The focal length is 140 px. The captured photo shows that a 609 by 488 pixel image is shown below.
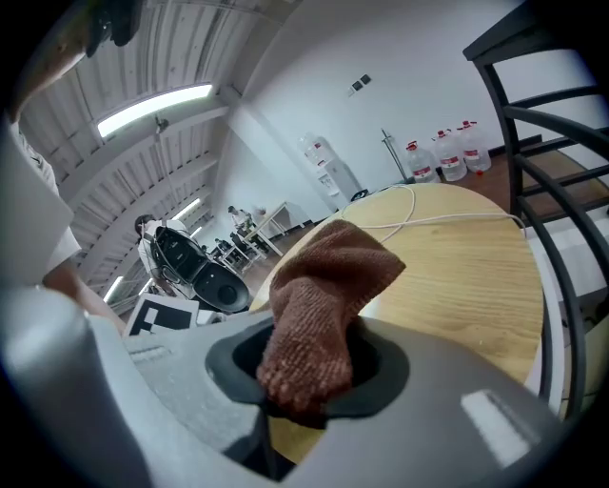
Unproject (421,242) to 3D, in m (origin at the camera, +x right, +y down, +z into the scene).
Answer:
(0.188, 0.004, 0.199)

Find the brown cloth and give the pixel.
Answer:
[319,306]

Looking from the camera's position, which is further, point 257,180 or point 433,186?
point 257,180

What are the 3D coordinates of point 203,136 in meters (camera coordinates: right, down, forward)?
(-2.295, -2.312, 2.398)

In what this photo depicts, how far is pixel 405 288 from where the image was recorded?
168 mm

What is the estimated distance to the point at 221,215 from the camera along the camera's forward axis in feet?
17.448

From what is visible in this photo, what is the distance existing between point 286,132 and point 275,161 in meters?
0.542

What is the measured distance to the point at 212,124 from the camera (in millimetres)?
2267

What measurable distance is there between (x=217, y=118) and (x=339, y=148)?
2.676 metres

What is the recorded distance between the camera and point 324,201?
8.228 feet

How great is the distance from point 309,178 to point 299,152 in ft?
1.543

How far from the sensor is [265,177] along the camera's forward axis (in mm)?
2943

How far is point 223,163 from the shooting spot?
3.259 meters

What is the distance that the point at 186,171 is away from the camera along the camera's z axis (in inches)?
107.60

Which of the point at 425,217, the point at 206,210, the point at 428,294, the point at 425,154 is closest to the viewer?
the point at 428,294

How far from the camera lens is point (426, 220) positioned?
21.9 cm

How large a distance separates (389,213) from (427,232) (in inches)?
4.93

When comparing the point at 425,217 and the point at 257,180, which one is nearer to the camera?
the point at 425,217
